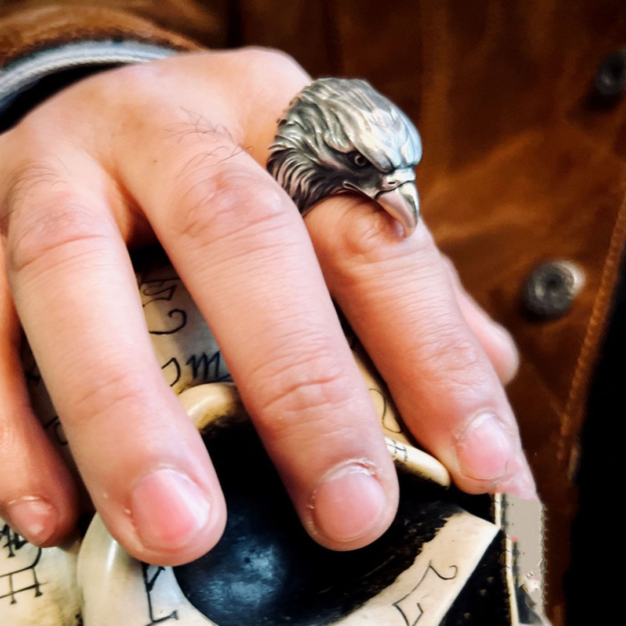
[INFO] the eagle head ring at (x=347, y=148) real width: 1.1 inches
[INFO] depth of the eagle head ring at (x=347, y=148): 6.2 inches
[INFO] true width of the jacket button at (x=553, y=288): 0.7 inches
[INFO] the jacket button at (x=553, y=288) camera depth: 9.1 inches
